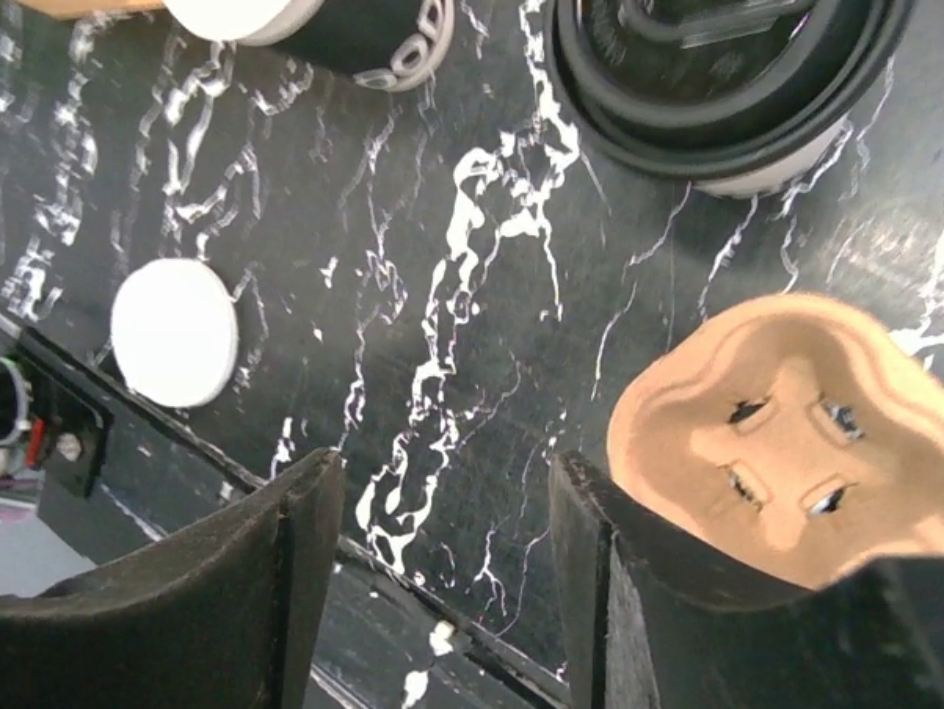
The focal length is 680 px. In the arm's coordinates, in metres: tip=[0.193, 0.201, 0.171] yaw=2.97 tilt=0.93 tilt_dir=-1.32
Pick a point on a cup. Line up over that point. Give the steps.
Cup: pixel (380, 39)
Where the gripper would land: (605, 416)
Offset right in the image ≈ -0.097 m
Offset up in the image ≈ 0.157 m
Image right, in the arm's axes = (cos(yaw), sin(yaw)) = (cos(2.97), sin(2.97)) = (-0.985, 0.171)
Image up, in the arm's axes = (-sin(yaw), cos(yaw)) = (-0.171, -0.985)
Move = offset right · image right + offset up · image up = -0.097 · (-0.985, 0.171) + 0.157 · (-0.171, -0.985) = (0.069, -0.171) m
Target = tip + move = (0.193, 0.201) + (0.069, -0.171) = (0.262, 0.030) m
Distance to move = √(0.069² + (-0.171)²) = 0.184 m
Already lined up (within 0.02 m)? 0.184 ≥ 0.02, so no
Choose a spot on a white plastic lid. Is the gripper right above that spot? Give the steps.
White plastic lid: pixel (173, 312)
Where the gripper would land: (605, 416)
Offset right in the image ≈ -0.275 m
Offset up in the image ≈ 0.049 m
Image right, in the arm's axes = (cos(yaw), sin(yaw)) = (cos(2.97), sin(2.97)) = (-0.985, 0.171)
Image up, in the arm's axes = (-sin(yaw), cos(yaw)) = (-0.171, -0.985)
Move = offset right · image right + offset up · image up = -0.275 · (-0.985, 0.171) + 0.049 · (-0.171, -0.985) = (0.262, -0.095) m
Target = tip + move = (0.193, 0.201) + (0.262, -0.095) = (0.455, 0.106) m
Distance to move = √(0.262² + (-0.095)²) = 0.279 m
Lined up (within 0.02 m)? 0.279 ≥ 0.02, so no
